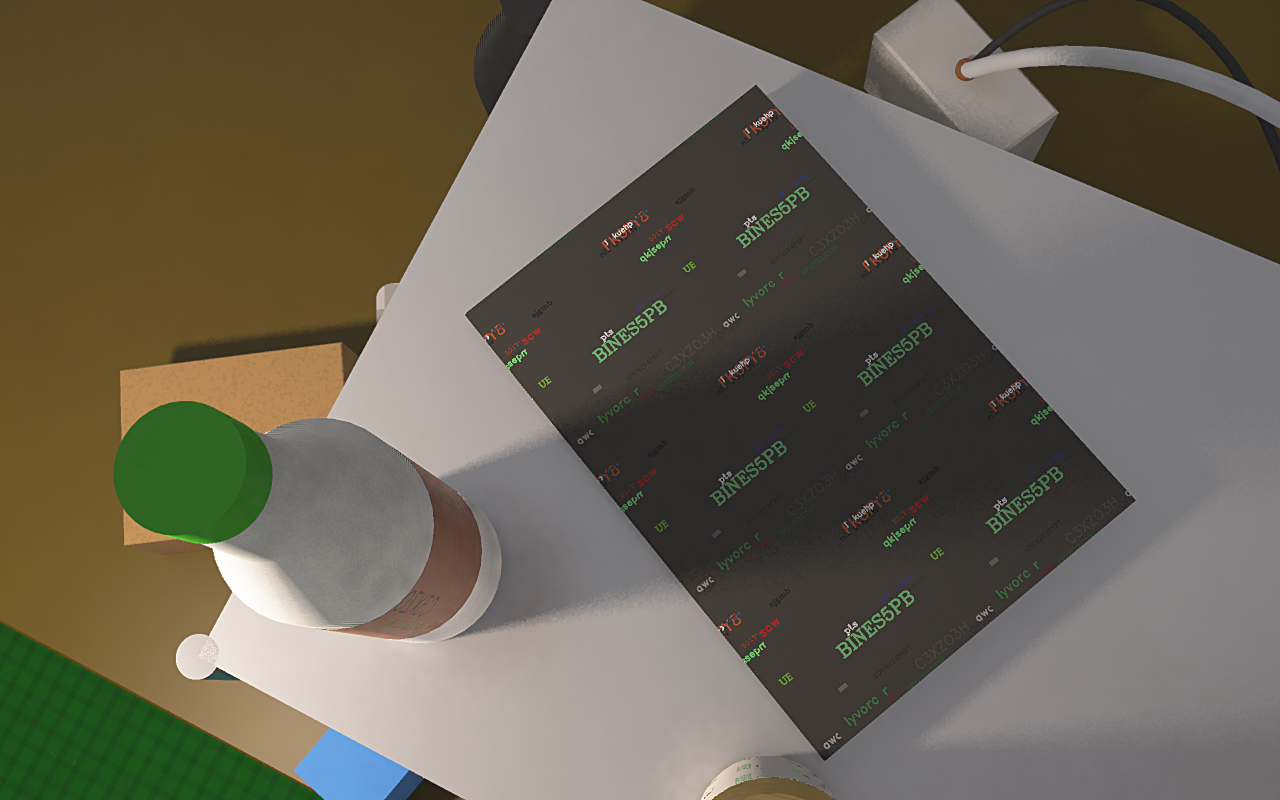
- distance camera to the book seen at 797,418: 511 mm
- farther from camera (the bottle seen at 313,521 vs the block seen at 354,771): the block
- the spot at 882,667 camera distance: 489 mm
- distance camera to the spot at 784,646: 494 mm
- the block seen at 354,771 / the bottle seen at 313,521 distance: 543 mm
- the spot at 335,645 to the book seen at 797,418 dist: 197 mm
